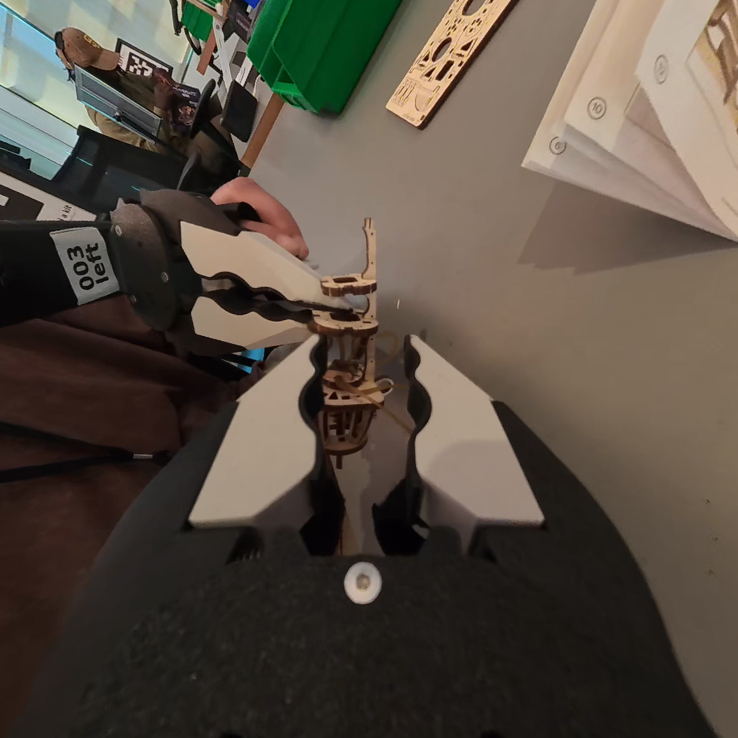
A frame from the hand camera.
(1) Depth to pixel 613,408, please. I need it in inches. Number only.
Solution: 5.3
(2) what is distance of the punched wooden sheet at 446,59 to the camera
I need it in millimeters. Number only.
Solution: 274
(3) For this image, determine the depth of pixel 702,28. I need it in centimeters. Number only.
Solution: 8.6
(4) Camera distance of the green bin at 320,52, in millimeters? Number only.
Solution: 367
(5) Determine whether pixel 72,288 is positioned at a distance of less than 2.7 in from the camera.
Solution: No
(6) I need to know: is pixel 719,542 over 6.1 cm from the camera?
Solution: Yes
